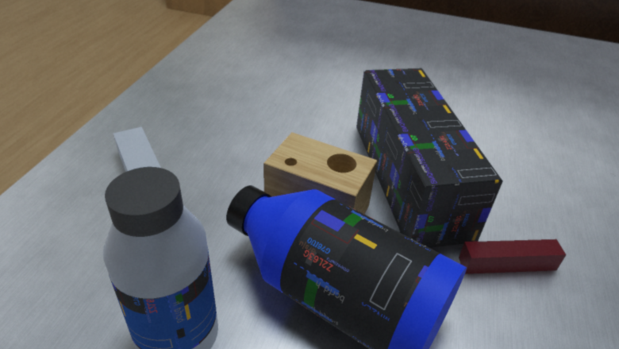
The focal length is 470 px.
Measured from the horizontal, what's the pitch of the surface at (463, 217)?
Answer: 90°
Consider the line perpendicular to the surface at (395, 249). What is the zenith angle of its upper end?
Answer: 4°
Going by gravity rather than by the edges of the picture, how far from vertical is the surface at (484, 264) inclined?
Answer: 0°
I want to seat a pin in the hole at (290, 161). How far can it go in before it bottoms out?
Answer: 0.6 centimeters
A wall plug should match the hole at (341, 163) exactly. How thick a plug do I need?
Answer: 2.1 centimeters
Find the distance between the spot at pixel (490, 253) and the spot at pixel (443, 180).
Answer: 6.1 centimeters
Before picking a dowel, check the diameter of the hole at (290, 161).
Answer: 0.9 centimeters
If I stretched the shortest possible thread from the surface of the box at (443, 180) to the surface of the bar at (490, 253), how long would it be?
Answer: 1.1 centimeters
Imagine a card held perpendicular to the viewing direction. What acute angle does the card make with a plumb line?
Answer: 41°
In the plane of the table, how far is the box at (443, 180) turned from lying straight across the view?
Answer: 80°
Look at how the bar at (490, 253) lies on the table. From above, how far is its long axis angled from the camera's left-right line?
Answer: 4°
